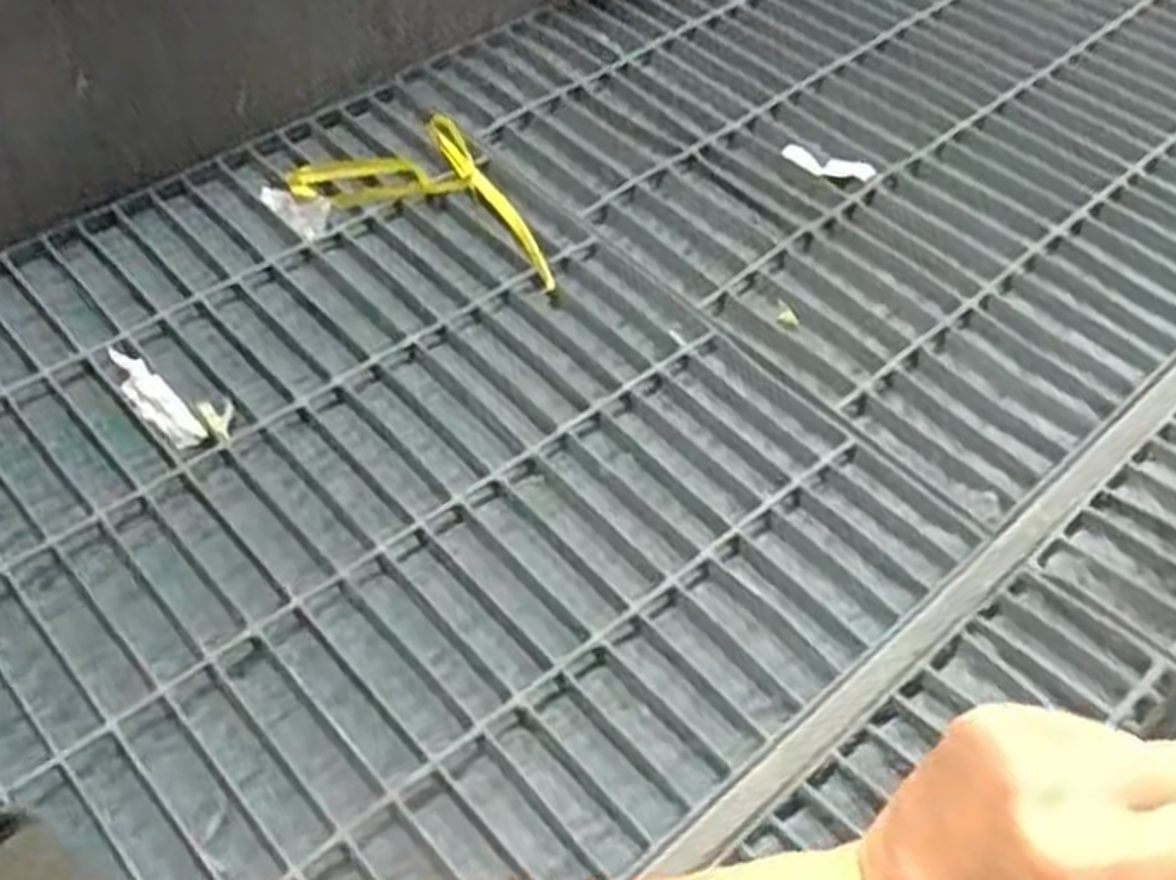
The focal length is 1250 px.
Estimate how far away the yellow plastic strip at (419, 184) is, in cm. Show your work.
Edge pixels: (284, 177), (556, 282)
Real span: about 33.9 cm
Apparent span = sqrt((556 - 284)^2 + (282 - 177)^2) = 292 px
Depth = focal length * real span / apparent span = 1250 * 33.9 / 292 = 145.1 cm
